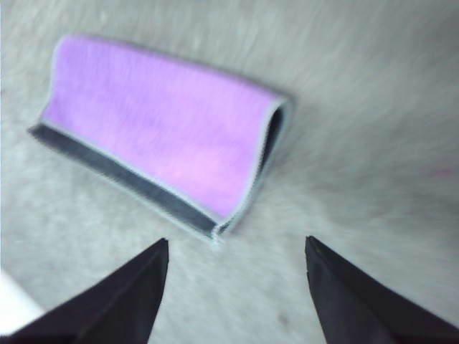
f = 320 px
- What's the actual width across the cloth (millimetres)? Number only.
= 118
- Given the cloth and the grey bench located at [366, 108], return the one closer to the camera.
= grey bench
